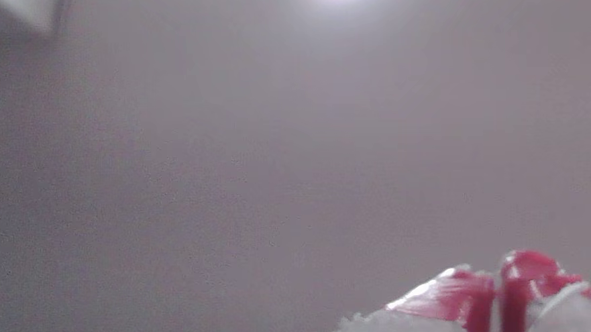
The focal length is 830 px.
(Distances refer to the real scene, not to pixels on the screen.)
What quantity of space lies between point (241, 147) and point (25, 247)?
0.332 m

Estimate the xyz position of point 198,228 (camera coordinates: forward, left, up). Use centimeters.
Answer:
(100.7, 12.1, -7.7)

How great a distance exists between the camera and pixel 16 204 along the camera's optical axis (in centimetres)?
104.2

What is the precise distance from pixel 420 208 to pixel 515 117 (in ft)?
0.517

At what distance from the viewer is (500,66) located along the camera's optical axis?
969 mm

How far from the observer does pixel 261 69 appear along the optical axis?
1.007 metres

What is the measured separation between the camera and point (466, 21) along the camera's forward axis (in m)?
0.977

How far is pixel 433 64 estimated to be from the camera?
980 millimetres

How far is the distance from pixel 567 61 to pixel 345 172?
30.0 centimetres

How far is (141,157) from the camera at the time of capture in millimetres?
1022

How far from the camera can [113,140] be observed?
1.029 m

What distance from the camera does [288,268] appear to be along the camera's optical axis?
38.93 inches

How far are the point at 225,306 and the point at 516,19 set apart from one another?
499 mm

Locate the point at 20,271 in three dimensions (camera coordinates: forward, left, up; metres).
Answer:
(1.036, 0.378, -0.146)

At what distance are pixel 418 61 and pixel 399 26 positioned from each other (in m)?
0.049

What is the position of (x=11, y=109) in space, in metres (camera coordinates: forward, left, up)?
(1.053, 0.394, 0.069)

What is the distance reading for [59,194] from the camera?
1.035m

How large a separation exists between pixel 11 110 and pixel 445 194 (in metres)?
0.584
